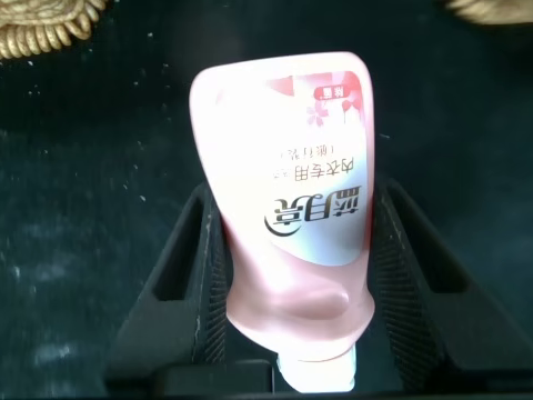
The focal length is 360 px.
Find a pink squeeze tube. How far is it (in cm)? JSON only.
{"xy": [282, 109], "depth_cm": 9.4}
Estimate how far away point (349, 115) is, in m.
0.097
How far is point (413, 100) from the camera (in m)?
0.135
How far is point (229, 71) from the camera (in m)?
0.093
